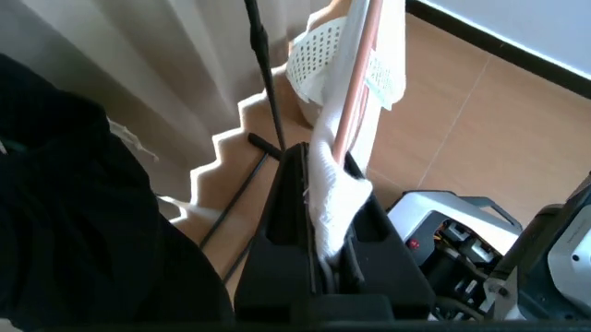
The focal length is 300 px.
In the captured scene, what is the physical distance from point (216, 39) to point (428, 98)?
39.42 inches

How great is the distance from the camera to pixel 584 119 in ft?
4.212

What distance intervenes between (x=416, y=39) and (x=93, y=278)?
1.629 m

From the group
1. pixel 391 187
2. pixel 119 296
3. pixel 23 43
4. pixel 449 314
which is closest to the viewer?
pixel 119 296

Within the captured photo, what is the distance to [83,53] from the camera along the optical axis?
52.9 cm

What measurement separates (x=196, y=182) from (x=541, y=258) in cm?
122.0

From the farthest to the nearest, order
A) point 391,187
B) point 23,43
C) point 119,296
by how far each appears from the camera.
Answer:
point 391,187, point 23,43, point 119,296

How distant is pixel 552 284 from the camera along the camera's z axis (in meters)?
0.370

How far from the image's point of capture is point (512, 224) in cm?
96.9

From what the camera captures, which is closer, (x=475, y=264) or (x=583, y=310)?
(x=583, y=310)

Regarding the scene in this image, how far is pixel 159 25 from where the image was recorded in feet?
2.132

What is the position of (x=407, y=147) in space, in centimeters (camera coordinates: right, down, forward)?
(50.8, -8.9, 131.2)

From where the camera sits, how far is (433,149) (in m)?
1.298

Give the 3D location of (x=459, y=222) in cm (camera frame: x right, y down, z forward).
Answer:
(56.7, 19.0, 100.5)

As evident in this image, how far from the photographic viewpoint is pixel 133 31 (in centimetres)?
60.4

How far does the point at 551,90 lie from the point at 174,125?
1.616 meters

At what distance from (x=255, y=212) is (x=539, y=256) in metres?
1.011

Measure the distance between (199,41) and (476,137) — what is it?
1.194 meters

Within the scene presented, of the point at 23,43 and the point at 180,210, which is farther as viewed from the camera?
the point at 180,210

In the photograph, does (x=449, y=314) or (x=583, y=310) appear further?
(x=449, y=314)

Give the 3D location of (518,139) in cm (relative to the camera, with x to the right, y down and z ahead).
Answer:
(98.4, -12.1, 128.0)

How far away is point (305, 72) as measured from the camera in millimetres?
1303

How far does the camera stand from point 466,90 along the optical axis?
1371 mm
